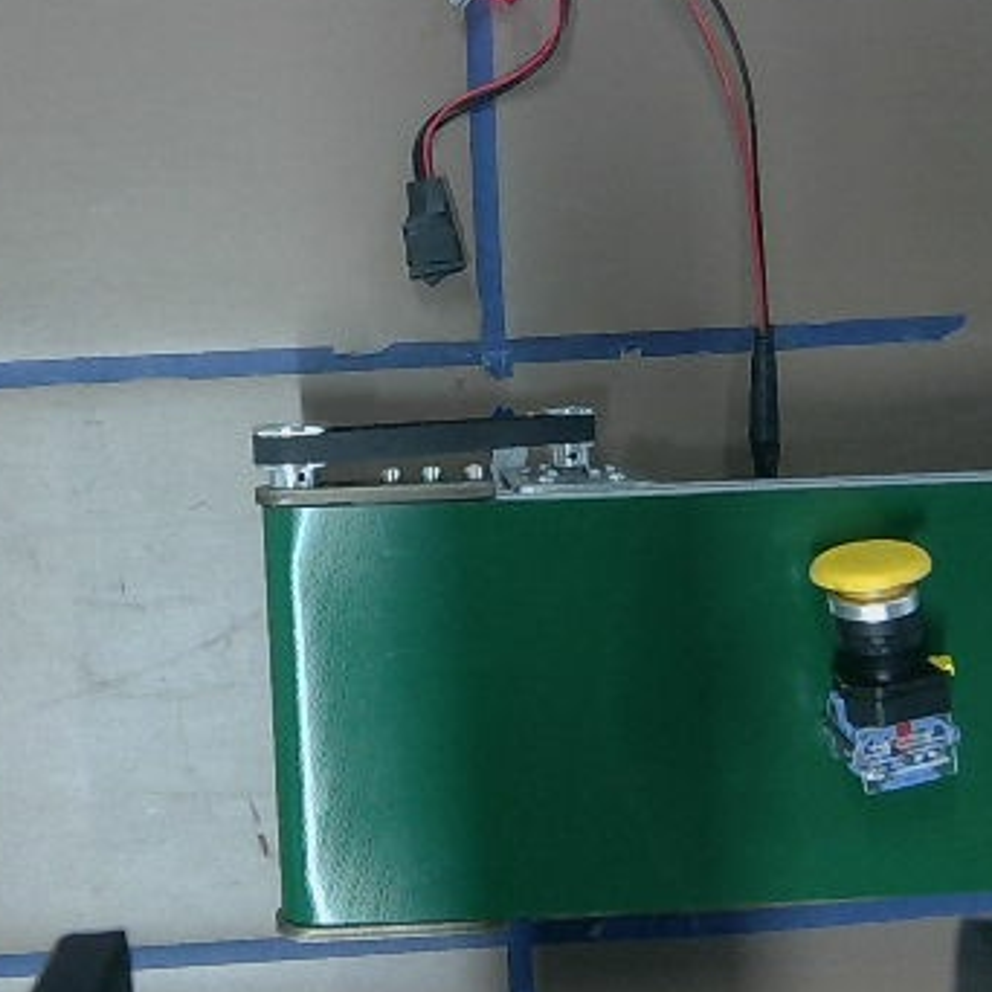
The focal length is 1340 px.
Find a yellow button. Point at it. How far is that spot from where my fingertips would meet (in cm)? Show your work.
Where the fingertips would meet: at (532, 954), depth ≈ 16.0 cm
Yellow button: at (868, 569), depth ≈ 45.1 cm
Forward = object depth − fingertip depth = 45.1 − 16.0 = 29.1 cm
Right of the fingertips ≈ 13.5 cm
Down from the fingertips ≈ -2.5 cm
Total distance = √(forward² + right² + down²) = √(29.1² + 13.5² + (-2.5)²) = 32.2 cm
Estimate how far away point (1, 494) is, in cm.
52.3
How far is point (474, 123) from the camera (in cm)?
51.3
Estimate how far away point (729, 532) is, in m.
0.462
